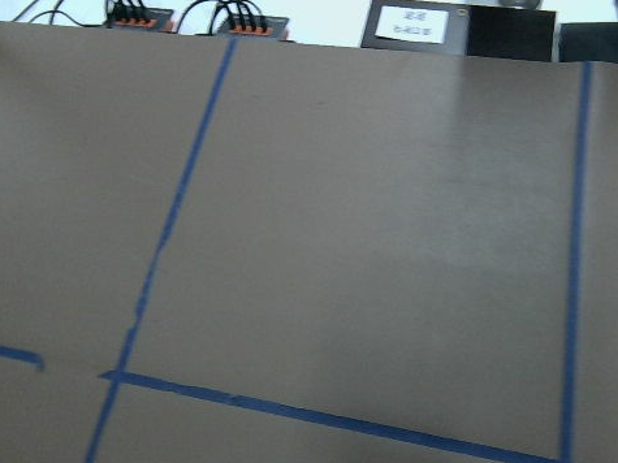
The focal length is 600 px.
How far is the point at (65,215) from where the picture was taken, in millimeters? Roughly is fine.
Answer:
approximately 665 mm
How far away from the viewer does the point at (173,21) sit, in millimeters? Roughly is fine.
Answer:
approximately 854 mm
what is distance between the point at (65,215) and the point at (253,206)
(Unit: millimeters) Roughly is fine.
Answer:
approximately 207 mm
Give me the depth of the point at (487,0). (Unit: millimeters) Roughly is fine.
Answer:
approximately 734 mm
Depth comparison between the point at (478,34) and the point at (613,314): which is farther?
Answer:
the point at (478,34)
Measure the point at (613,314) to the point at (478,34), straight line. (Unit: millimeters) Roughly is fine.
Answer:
approximately 343 mm
